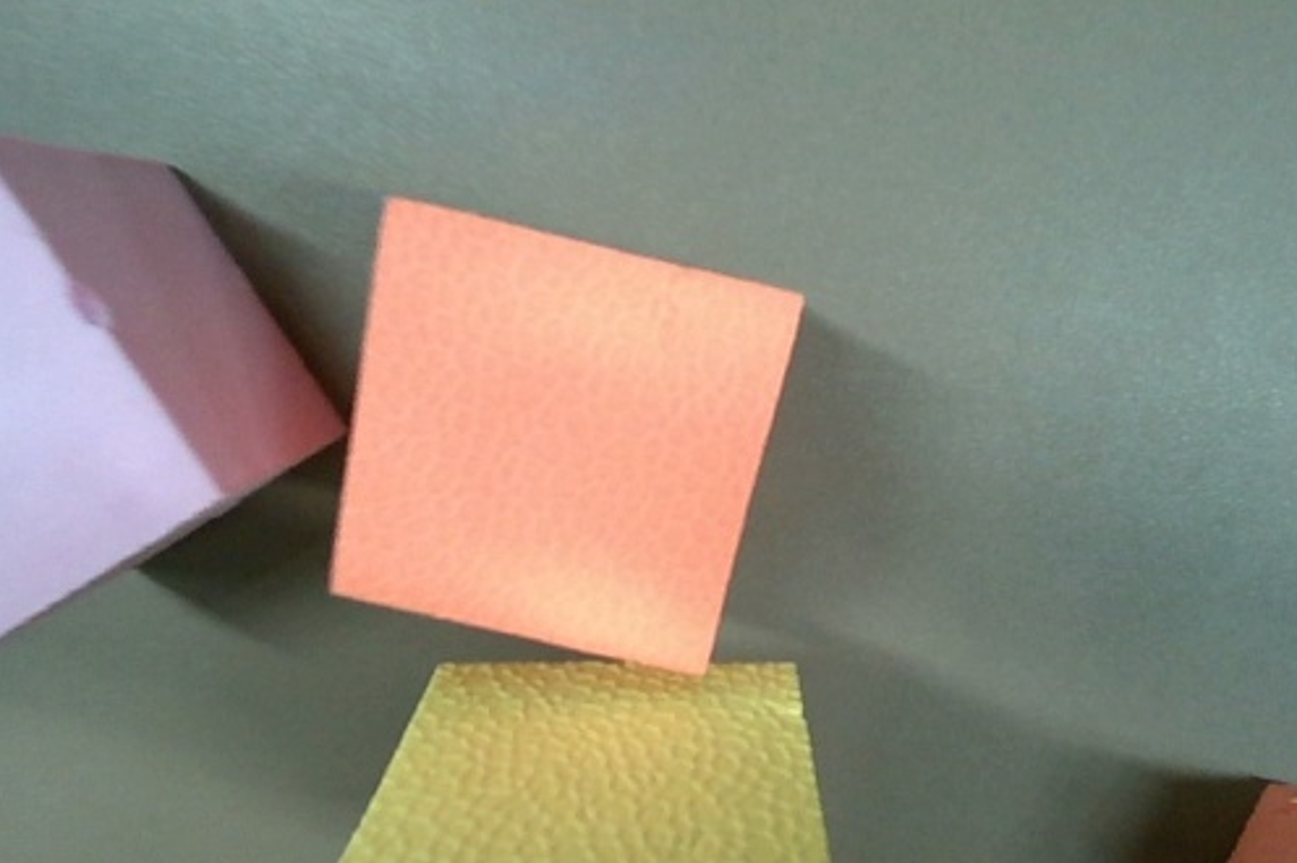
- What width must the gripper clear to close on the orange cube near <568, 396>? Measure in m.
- My estimate is 0.058 m.
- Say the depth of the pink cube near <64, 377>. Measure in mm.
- Looks like 150 mm.
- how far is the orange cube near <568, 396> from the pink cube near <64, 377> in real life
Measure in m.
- Estimated: 0.076 m.
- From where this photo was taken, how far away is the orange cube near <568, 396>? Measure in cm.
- It's about 14.5 cm away.
